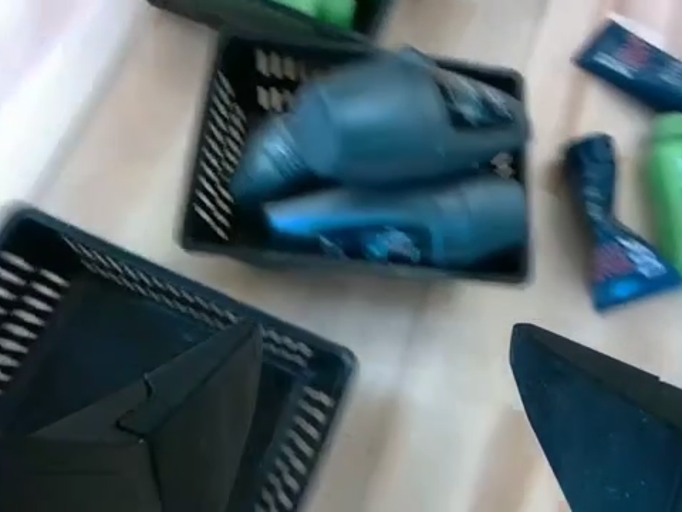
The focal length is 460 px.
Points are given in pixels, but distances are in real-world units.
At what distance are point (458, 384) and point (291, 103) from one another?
176 mm

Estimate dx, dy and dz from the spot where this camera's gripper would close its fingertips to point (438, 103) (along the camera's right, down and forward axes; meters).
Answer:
(0.023, -0.074, 0.053)

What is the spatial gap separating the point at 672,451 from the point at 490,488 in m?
0.19

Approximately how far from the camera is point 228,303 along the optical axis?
18.5 cm

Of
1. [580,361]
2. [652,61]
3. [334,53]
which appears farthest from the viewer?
[652,61]

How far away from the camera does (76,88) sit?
0.851 ft

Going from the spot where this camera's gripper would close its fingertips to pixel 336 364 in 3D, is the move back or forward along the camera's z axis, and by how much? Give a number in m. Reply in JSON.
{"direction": "forward", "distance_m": 0.080}

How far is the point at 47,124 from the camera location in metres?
0.25

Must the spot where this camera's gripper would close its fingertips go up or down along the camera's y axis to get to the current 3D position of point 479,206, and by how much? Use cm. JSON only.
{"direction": "up", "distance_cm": 4.0}

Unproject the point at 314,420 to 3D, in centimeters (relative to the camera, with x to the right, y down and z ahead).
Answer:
(-1.1, 7.0, 19.5)

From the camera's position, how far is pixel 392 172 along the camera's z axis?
0.17 m

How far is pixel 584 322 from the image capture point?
0.843 feet

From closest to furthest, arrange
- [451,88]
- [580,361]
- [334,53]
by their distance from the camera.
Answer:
[580,361]
[451,88]
[334,53]

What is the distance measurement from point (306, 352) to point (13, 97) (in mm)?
217

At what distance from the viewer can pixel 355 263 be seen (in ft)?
0.64

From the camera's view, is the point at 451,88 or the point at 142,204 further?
the point at 142,204

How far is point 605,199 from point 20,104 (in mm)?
325

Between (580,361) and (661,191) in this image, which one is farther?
(661,191)

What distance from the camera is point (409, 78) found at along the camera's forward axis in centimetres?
16.1

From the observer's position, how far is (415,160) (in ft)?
0.54

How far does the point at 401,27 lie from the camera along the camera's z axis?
296 millimetres

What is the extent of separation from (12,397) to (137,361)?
56 millimetres

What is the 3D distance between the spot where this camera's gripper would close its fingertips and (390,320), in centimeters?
13.7

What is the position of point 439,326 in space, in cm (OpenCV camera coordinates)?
(5.3, 3.8, 24.7)

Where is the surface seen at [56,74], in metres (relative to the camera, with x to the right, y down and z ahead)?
(-0.161, -0.102, 0.260)
